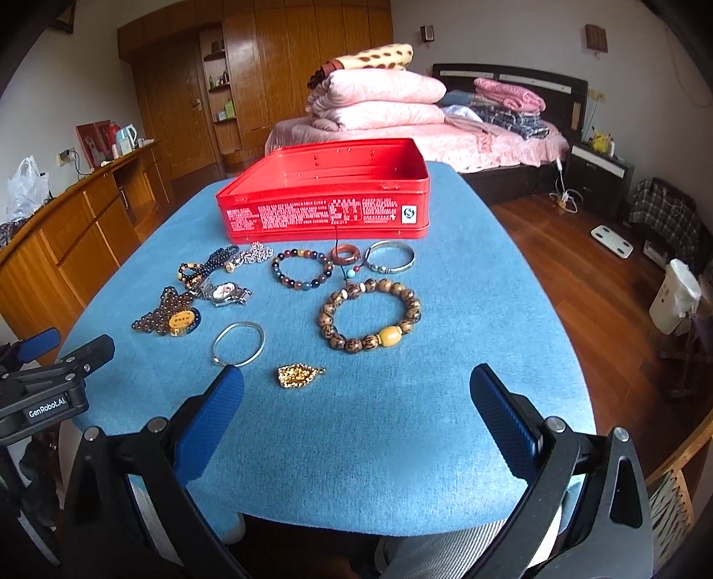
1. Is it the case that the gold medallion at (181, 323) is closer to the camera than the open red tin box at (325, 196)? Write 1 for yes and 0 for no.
1
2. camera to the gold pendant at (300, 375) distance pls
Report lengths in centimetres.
about 17.4 centimetres
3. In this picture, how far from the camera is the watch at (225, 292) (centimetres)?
about 24.2 centimetres
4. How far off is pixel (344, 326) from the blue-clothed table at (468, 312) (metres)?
about 0.099 metres
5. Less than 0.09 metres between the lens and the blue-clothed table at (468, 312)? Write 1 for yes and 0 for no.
0
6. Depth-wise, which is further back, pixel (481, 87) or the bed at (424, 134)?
pixel (481, 87)
